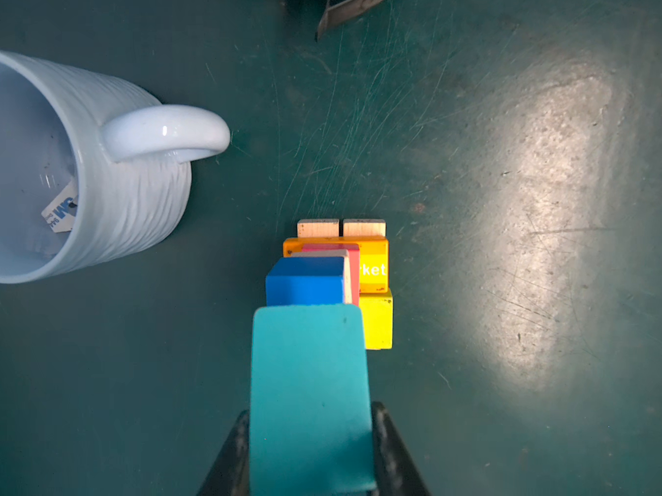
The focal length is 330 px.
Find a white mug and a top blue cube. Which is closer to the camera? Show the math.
White mug: pixel (36, 162), depth ≈ 17.4 cm
Top blue cube: pixel (304, 286), depth ≈ 12.3 cm
Comparison: 12.3 < 17.4
Closer to the camera: top blue cube
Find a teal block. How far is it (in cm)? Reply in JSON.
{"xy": [309, 391], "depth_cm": 8.3}
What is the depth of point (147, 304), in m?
0.237
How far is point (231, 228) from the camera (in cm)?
22.0
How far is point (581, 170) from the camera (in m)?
0.189
